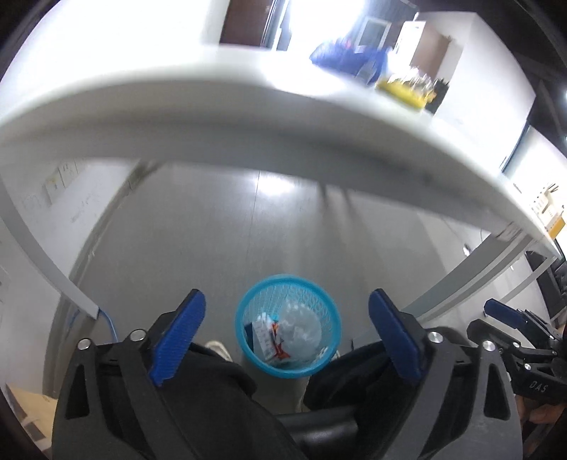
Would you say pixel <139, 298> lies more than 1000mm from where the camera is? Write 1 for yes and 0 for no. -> 0
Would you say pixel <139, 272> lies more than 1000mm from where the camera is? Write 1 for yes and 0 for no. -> 0
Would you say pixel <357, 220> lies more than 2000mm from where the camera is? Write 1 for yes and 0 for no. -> 0
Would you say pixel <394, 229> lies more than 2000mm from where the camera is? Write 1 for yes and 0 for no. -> 0
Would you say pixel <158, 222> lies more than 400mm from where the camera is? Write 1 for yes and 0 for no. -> 1
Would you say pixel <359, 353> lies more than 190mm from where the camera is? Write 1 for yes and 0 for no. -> 1
